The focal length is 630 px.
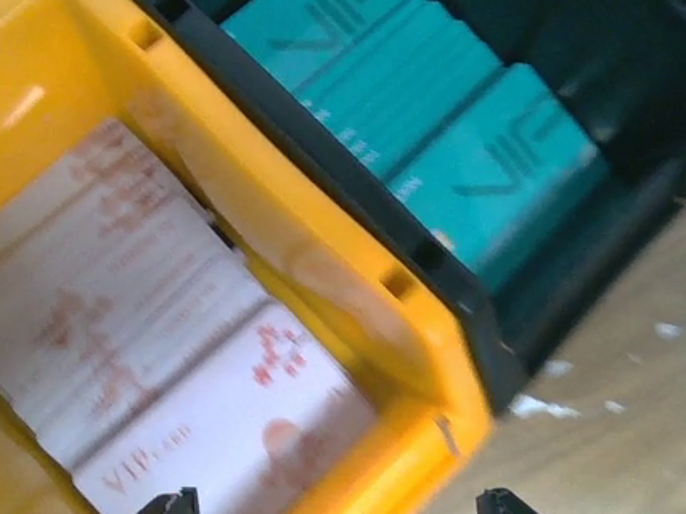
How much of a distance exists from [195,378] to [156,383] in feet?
0.044

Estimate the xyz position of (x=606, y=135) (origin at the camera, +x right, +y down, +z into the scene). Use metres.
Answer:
(0.097, -0.044, 0.236)

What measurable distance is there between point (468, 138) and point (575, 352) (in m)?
0.091

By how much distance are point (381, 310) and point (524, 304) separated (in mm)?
57

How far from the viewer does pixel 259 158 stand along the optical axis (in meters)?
0.158

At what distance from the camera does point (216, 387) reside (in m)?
0.203

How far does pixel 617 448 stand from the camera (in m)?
0.235

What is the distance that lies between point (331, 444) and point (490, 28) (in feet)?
0.534

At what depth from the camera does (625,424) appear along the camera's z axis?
238 millimetres

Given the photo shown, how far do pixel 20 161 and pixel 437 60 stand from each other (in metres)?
0.152

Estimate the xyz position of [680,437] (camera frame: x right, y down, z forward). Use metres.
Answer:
(0.131, 0.070, 0.240)

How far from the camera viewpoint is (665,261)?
0.255 m

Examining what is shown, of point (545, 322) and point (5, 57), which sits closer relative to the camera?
point (5, 57)

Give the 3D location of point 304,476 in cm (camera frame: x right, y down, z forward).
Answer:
(-1.3, 7.3, 20.5)

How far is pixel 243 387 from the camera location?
20.5 centimetres

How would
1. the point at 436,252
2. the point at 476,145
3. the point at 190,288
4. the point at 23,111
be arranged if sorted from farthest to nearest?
the point at 476,145, the point at 190,288, the point at 23,111, the point at 436,252

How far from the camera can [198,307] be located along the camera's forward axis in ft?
0.694

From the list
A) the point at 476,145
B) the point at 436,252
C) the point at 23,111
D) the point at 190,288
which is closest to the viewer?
the point at 436,252

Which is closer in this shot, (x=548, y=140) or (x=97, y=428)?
(x=97, y=428)

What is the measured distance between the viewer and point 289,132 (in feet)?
0.516

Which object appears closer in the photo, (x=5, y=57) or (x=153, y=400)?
(x=5, y=57)

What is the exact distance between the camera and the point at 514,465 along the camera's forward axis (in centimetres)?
22.8

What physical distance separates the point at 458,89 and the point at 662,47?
7.1cm
